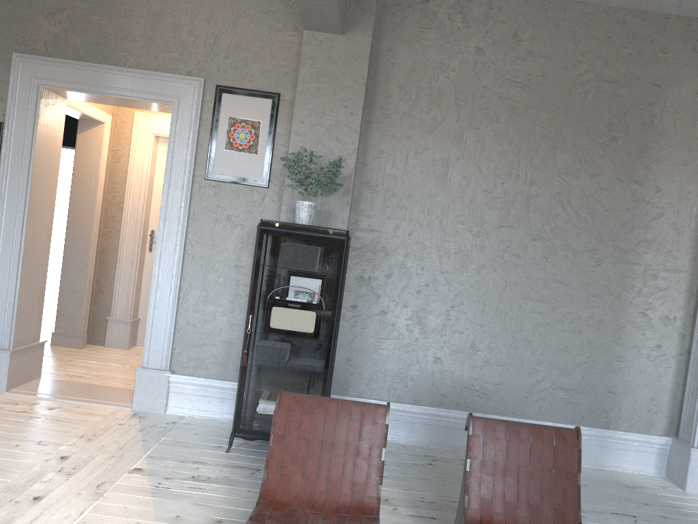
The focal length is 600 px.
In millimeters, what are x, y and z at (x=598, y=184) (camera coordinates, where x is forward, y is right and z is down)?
(4344, 1605, -557)

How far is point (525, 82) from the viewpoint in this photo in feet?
14.1

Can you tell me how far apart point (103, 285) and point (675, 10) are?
559 cm

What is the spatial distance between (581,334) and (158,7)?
3814 millimetres

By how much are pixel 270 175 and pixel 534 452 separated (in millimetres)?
2646

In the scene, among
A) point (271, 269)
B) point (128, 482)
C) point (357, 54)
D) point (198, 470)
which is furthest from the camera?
point (357, 54)

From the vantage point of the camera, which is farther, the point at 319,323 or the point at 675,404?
the point at 675,404

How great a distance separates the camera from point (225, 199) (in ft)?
14.2

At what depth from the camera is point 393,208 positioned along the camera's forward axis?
433cm

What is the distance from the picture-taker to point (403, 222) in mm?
4338

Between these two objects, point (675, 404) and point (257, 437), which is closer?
point (257, 437)

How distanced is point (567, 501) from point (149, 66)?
3812mm

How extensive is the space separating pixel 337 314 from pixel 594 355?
1972 millimetres

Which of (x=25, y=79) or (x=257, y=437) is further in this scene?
(x=25, y=79)

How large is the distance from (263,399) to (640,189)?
3.01 meters

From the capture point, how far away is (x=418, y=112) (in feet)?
14.1

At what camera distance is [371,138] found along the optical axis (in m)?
4.31

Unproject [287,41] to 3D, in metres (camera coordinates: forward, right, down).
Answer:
(4.28, -0.62, -1.56)

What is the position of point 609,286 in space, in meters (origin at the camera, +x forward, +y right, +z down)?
(4.37, 1.69, 0.18)

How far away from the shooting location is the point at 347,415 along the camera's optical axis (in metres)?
2.64

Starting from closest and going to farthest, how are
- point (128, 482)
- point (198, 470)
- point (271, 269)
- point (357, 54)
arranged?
point (128, 482), point (198, 470), point (271, 269), point (357, 54)

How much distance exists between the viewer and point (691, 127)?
4338mm

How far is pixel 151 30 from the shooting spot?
4268mm
